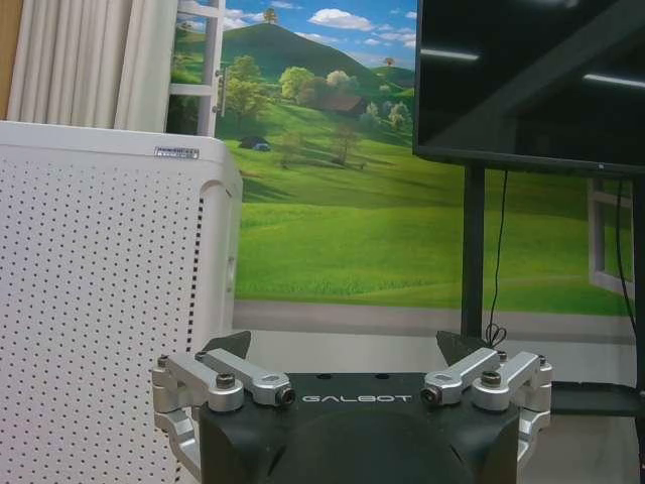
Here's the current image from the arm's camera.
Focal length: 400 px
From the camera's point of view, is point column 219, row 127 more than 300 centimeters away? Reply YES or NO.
NO.
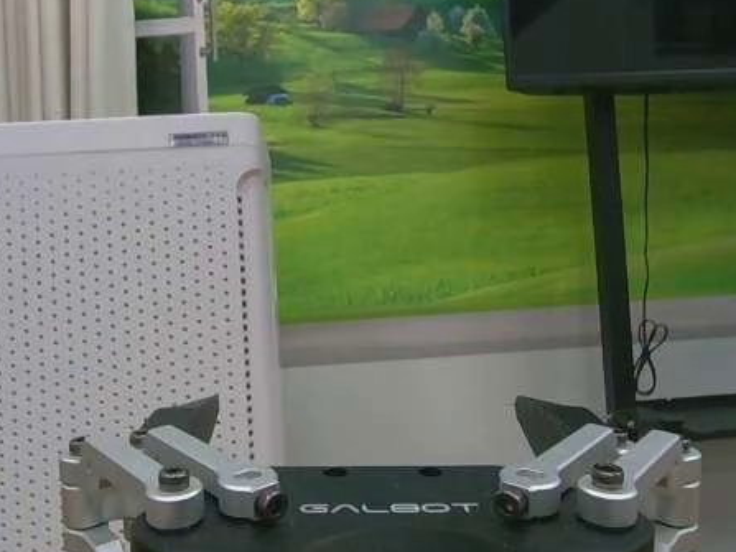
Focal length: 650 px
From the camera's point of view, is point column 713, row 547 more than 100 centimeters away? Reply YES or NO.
YES.
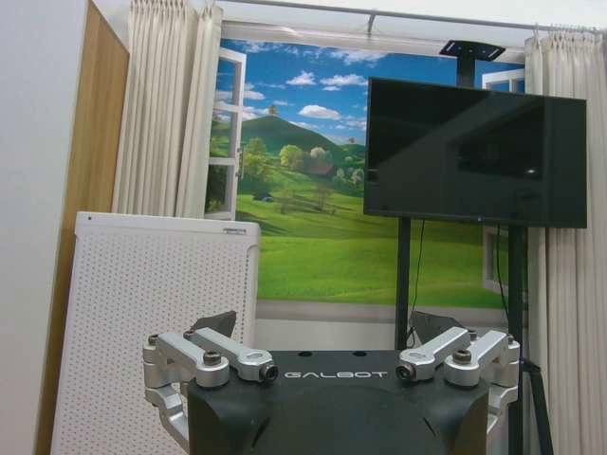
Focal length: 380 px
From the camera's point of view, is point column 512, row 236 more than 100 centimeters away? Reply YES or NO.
YES.
